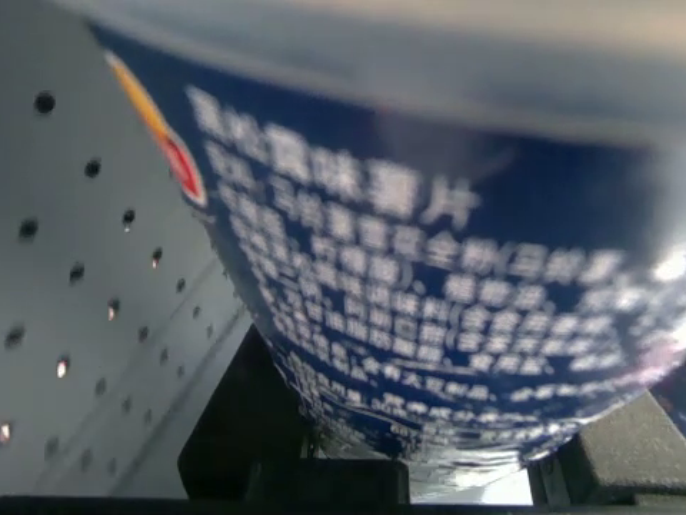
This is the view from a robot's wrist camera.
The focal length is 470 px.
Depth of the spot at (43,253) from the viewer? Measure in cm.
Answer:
~14.3 centimetres
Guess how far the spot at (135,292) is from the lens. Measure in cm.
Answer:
~18.6 centimetres
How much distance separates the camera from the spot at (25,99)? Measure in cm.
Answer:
~12.3 centimetres
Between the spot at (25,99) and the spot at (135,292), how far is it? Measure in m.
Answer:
~0.083 metres
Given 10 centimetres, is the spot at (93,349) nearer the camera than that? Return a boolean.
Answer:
false
